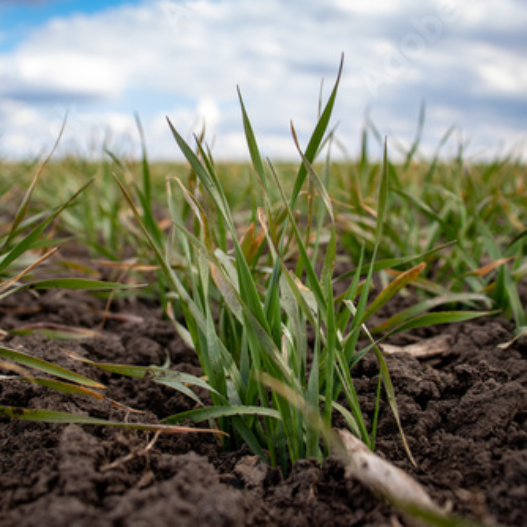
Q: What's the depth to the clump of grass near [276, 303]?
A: 0.361 meters
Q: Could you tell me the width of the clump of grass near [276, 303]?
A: 0.116 meters
